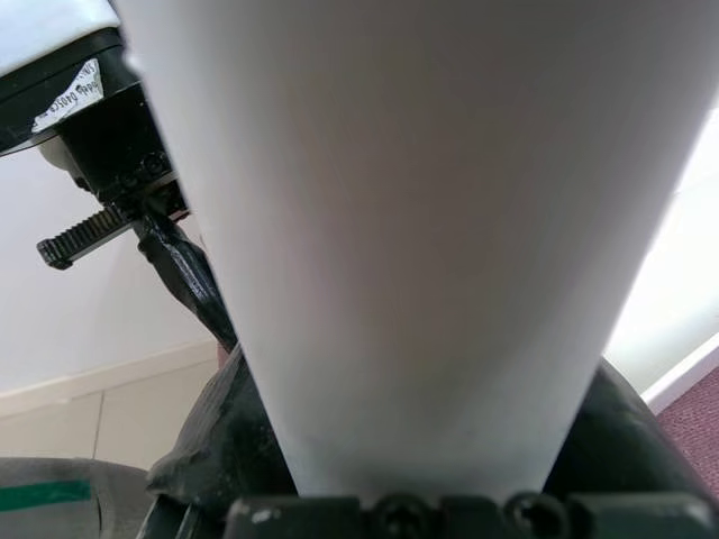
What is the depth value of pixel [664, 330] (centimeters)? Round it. 22 cm
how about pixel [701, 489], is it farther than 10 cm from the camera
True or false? false
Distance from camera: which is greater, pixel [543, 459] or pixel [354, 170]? pixel [543, 459]
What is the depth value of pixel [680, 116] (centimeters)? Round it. 5 cm
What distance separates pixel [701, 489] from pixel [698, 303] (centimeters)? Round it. 21 cm
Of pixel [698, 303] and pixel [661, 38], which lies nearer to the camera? pixel [661, 38]
